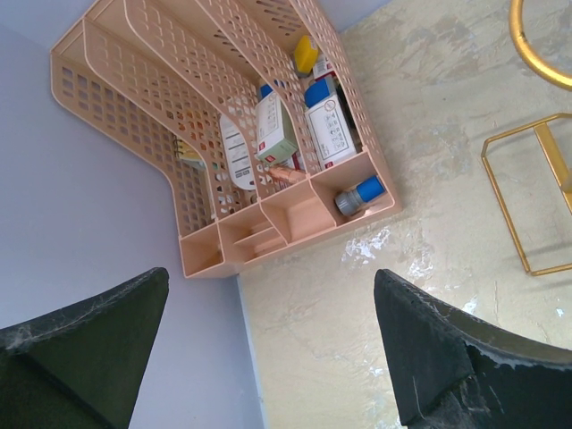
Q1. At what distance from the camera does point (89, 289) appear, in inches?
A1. 16.4 in.

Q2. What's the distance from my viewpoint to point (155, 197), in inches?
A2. 21.8 in.

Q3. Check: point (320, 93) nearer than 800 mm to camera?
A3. Yes.

